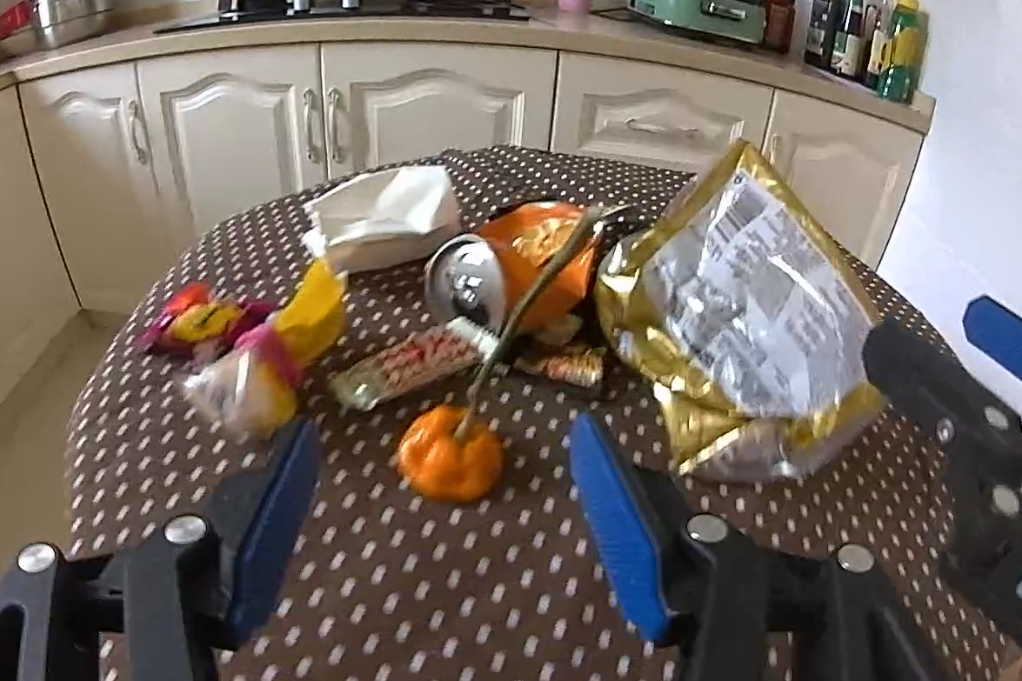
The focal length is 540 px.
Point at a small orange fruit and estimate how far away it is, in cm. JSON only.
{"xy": [450, 461], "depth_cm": 19.6}
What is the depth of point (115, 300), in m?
1.246
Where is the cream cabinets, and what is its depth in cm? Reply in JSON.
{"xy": [265, 126], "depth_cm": 94.0}
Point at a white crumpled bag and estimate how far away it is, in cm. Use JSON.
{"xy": [387, 222], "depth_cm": 31.5}
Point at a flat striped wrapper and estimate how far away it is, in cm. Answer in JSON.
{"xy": [404, 370], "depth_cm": 24.4}
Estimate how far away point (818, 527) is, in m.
0.171
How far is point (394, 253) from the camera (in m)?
0.319
